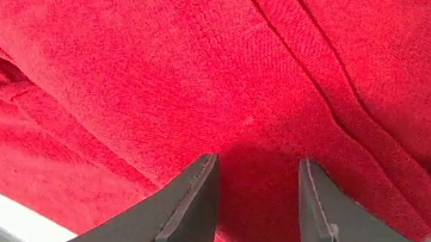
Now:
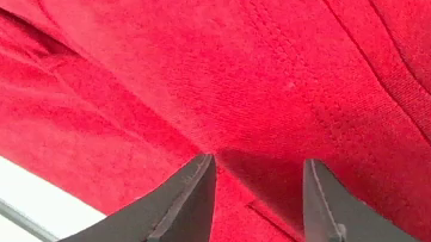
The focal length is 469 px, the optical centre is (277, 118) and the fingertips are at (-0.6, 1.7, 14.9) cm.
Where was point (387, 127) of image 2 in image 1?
[347, 163]
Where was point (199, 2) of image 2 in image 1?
[154, 35]
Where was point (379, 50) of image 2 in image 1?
[334, 87]
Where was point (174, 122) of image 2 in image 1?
[132, 160]
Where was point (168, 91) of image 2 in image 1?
[125, 127]
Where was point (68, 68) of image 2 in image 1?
[28, 98]
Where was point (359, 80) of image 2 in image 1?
[317, 116]
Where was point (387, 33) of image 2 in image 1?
[341, 70]
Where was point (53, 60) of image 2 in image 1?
[12, 89]
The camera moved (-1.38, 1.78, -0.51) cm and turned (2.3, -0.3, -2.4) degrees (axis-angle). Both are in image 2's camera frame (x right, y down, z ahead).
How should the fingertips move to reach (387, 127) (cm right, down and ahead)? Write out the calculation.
In image 1: (347, 163)
Lens distortion: small
Without the rotation = (347, 163) rotated by (-2.3, 0.3, 2.4) degrees = (348, 185)
Parallax in y = 185 - 127 = 58 px
Pixels from centre = 185 - 118 = 67 px
Depth = (focal length · move down - pixels from centre · move ahead) / parallax = (469 · 1.78 - 67 · (-0.51)) / 58 = (834.82 - (-34.17)) / 58 = 868.99 / 58 = 15.0 cm
Right of the camera = (x - centre x) · depth / focal length = (387 - 277) · 15.0 / 469 = 3.5 cm
Down from the camera = (y - centre y) · depth / focal length = (127 - 118) · 15.0 / 469 = 0.3 cm
Offset = (right, down, depth) - fingertips = (3.5, 0.3, 15.0) - (-0.6, 1.7, 14.9) = (4.1, -1.4, 0.1) cm
Is that point where the fingertips would close? maybe
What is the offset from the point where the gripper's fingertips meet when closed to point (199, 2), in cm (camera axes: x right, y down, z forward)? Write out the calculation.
In image 1: (154, 35)
Lens distortion: small
Without the rotation = (154, 35) rotated by (-2.3, 0.3, 2.4) degrees = (161, 49)
Parallax in y = 49 - 2 = 47 px
Pixels from centre = 49 - 118 = -69 px
Depth = (focal length · move down - pixels from centre · move ahead) / parallax = (469 · 1.78 - (-69) · (-0.51)) / 47 = (834.82 - 35.19) / 47 = 799.63 / 47 = 17.0 cm
Right of the camera = (x - centre x) · depth / focal length = (199 - 277) · 17.0 / 469 = -2.8 cm
Down from the camera = (y - centre y) · depth / focal length = (2 - 118) · 17.0 / 469 = -4.2 cm
Offset = (right, down, depth) - fingertips = (-2.8, -4.2, 17.0) - (-0.6, 1.7, 14.9) = (-2.2, -5.9, 2.1) cm
Is that point where the fingertips would close? no
